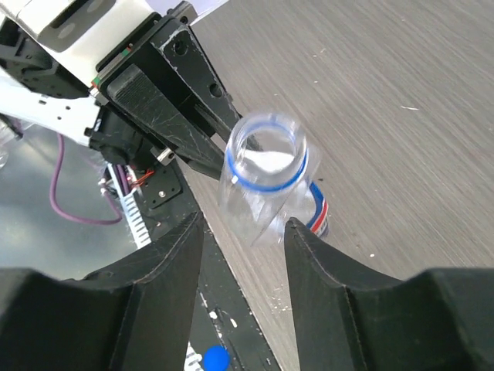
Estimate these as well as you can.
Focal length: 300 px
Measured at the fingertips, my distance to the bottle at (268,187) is 38 millimetres.
